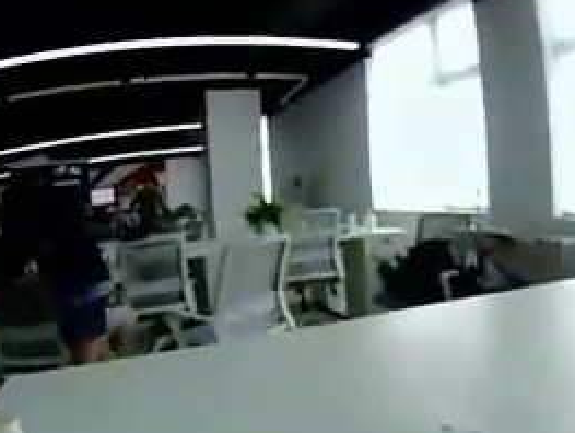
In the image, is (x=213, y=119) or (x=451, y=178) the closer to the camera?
(x=451, y=178)

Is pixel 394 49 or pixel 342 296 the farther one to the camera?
pixel 394 49

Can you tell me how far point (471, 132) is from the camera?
11.151 ft

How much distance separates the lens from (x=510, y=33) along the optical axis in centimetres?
285.5

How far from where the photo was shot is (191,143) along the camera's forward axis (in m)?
5.869

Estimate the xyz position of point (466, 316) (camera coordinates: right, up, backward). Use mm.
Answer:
(444, -237, -1067)

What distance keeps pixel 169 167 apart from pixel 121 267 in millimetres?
3001

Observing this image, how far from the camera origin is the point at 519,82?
9.304 feet

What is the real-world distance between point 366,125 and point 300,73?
145.5cm

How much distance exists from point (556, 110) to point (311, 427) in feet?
9.116

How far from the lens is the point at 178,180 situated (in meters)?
5.762

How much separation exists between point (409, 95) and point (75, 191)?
3.187 m

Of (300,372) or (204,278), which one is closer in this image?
(300,372)

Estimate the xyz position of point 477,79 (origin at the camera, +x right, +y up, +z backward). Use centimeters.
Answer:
(143.2, 111.4, -328.7)

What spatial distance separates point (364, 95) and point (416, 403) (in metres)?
4.521

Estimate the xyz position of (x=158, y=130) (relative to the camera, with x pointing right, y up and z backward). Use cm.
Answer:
(-164.0, 114.0, -571.0)

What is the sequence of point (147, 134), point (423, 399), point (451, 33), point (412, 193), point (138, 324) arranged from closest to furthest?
point (423, 399), point (138, 324), point (451, 33), point (412, 193), point (147, 134)

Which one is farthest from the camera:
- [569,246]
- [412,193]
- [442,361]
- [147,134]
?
[147,134]

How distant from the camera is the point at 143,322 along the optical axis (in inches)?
108.59

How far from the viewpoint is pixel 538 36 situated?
2.598 m

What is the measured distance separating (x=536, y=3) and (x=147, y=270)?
3.168m

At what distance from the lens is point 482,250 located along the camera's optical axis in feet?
9.236

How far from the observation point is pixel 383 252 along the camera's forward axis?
3297mm
